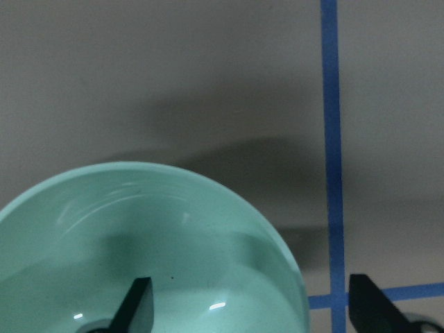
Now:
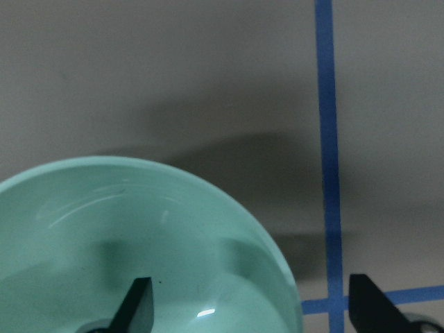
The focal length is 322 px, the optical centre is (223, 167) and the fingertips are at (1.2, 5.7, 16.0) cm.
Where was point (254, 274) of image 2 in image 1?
[263, 268]
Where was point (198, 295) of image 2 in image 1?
[208, 290]
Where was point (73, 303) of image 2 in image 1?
[89, 297]
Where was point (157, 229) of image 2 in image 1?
[171, 227]
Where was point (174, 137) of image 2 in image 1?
[184, 140]
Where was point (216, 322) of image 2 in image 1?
[226, 315]
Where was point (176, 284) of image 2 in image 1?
[187, 279]
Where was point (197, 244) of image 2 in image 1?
[206, 241]
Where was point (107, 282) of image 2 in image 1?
[123, 277]
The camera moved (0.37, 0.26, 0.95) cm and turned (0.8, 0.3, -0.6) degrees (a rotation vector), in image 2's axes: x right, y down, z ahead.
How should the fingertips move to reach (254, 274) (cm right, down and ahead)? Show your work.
In image 1: (263, 268)
Lens distortion: small
Without the rotation = (263, 268) rotated by (-0.8, -0.3, 0.6) degrees = (260, 273)
Disparity in x = 260 − 254 = 6 px, too small to triangulate
Depth by eye ≈ 17.7 cm
Right of the camera = (x − centre x) × depth / focal length = (254 − 223) × 17.7 / 322 = 1.7 cm
Down from the camera = (y − centre y) × depth / focal length = (274 − 167) × 17.7 / 322 = 5.9 cm
From the fingertips = (right, down, depth) − fingertips = (1.7, 5.9, 17.7) − (1.2, 5.7, 16.0) = (0.5, 0.2, 1.7) cm
Between the fingers? no
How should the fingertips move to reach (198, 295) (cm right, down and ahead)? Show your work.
In image 1: (208, 290)
Lens distortion: small
Without the rotation = (208, 290) rotated by (-0.8, -0.3, 0.6) degrees = (205, 295)
Disparity in x = 205 − 198 = 7 px, too small to triangulate
Depth by eye ≈ 18.7 cm
Right of the camera = (x − centre x) × depth / focal length = (198 − 223) × 18.7 / 322 = -1.5 cm
Down from the camera = (y − centre y) × depth / focal length = (295 − 167) × 18.7 / 322 = 7.4 cm
From the fingertips = (right, down, depth) − fingertips = (-1.5, 7.4, 18.7) − (1.2, 5.7, 16.0) = (-2.7, 1.7, 2.7) cm
Between the fingers? no
